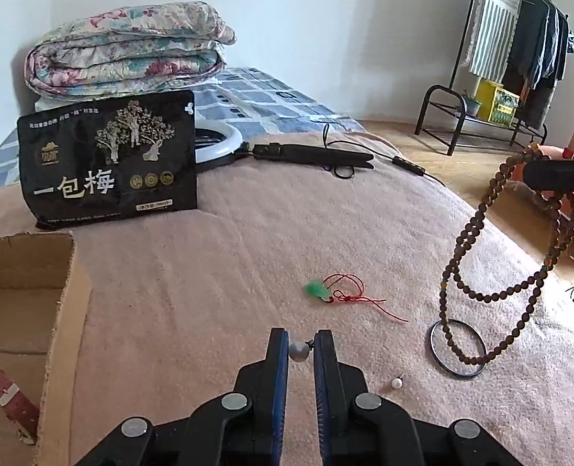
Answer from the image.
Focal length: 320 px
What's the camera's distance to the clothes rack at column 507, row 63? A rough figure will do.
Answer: 168 cm.
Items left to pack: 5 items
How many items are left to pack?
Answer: There are 5 items left to pack.
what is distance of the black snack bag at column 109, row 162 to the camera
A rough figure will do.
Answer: 35 cm.
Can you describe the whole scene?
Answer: A beige cloth surface holds a black printed bag, a green pendant on a red cord, a dark ring and a small pearl piece, with a box at the left edge. Dark gripper fingers reach in from the bottom, and a string of brown beads hangs from a dark gripper on the right. Behind them are a floral quilt, a blue checked cloth and a rack with hanging clothes.
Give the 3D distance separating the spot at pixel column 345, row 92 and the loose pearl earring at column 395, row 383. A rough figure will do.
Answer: 193 cm.
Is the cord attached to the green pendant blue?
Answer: No, the cord attached to the green pendant is red.
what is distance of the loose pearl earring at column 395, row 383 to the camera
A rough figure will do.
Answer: 24 cm.
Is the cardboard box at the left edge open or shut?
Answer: The cardboard box is open at the top.
